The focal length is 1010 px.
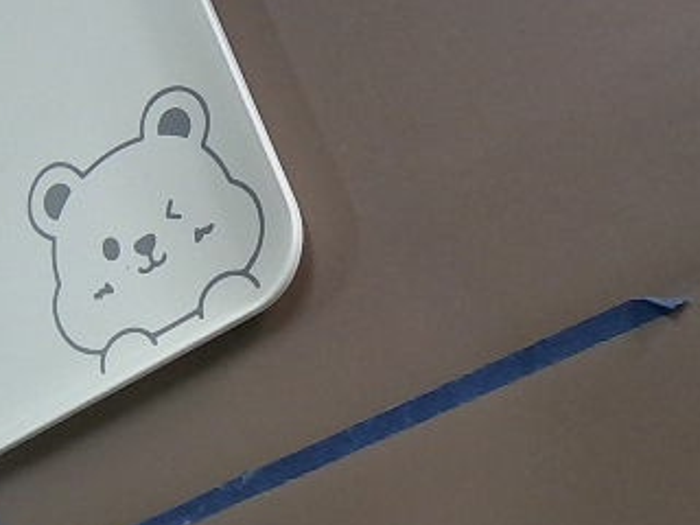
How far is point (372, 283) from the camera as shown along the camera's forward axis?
396 mm

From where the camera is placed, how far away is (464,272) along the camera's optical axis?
0.381m

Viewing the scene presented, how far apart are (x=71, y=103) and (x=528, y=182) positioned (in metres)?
0.215

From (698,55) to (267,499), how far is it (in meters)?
0.235

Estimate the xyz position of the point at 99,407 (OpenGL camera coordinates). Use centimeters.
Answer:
(-11.0, -6.4, -44.5)

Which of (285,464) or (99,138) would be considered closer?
(285,464)

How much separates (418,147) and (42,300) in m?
0.189

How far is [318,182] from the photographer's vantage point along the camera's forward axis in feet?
1.345

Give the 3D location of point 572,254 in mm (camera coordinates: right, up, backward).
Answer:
(80, 3, -364)

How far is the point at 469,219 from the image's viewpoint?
38.2 cm

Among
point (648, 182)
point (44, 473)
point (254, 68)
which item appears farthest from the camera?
point (44, 473)

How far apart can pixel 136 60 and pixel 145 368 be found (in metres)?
0.135

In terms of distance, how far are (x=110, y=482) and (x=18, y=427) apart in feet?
0.175

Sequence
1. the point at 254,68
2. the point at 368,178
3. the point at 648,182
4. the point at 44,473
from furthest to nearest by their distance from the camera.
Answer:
1. the point at 44,473
2. the point at 254,68
3. the point at 368,178
4. the point at 648,182

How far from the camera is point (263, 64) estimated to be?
1.396ft

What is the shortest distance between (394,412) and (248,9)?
0.179 metres

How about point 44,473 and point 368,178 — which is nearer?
point 368,178

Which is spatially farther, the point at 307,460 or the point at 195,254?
the point at 195,254

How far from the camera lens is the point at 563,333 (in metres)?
0.363

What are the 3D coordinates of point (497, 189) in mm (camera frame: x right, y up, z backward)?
(55, 27, -378)

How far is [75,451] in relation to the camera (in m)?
0.448

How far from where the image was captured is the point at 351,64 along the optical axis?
408 millimetres

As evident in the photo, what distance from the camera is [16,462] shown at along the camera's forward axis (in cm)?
46.1
